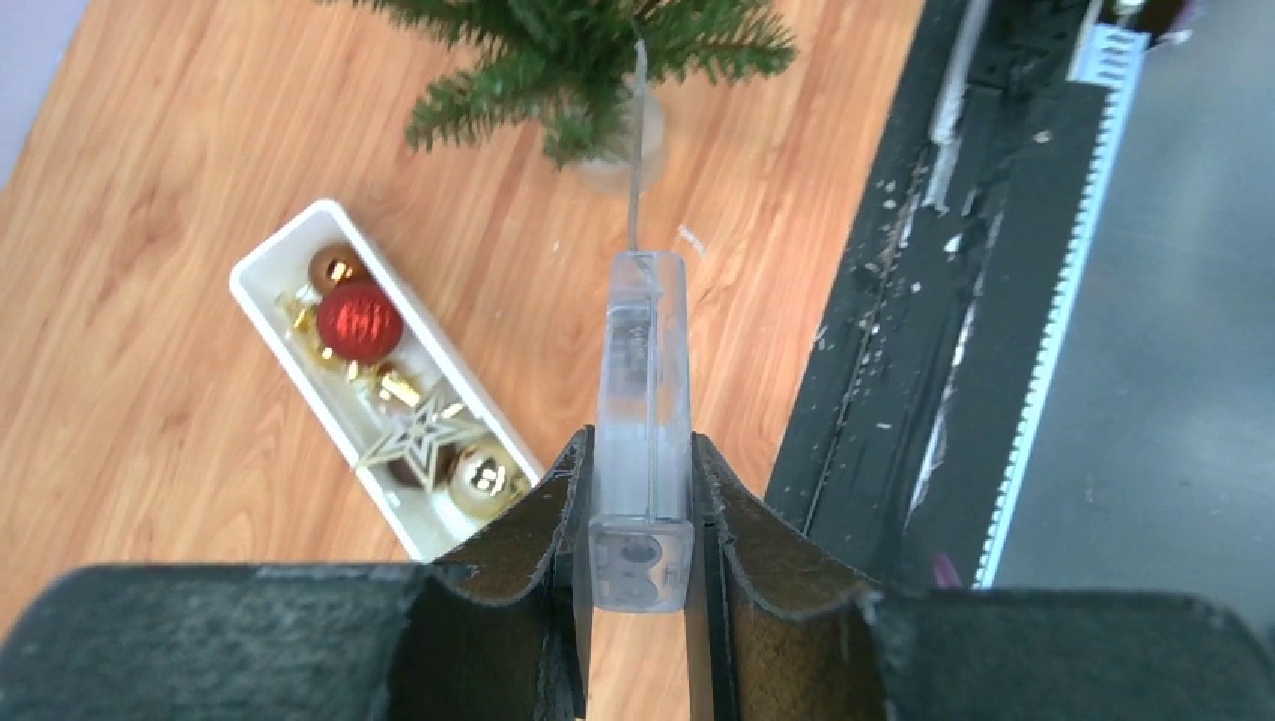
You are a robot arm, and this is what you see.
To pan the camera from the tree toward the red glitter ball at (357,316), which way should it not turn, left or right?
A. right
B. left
A
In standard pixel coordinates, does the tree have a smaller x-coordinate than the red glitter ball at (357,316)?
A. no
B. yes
A
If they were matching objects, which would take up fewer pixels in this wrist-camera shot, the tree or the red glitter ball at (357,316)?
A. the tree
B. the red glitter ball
B
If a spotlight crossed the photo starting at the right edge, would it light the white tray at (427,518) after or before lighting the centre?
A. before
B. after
B
